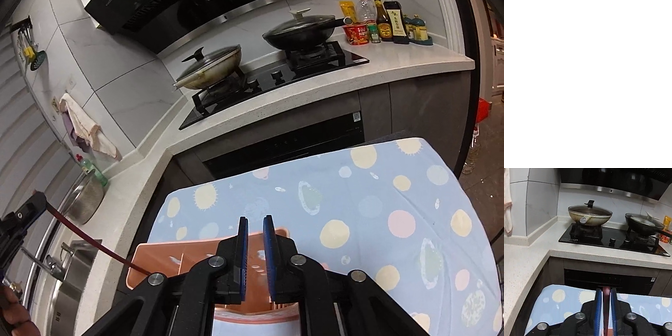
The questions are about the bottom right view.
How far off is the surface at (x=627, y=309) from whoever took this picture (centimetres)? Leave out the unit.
8.2
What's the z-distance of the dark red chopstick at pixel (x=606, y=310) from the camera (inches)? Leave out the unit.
4.4
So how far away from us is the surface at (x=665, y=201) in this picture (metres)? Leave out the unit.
1.005
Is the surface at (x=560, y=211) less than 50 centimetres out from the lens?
no
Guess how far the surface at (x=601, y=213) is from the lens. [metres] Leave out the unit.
0.807
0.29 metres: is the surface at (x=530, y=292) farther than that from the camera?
yes
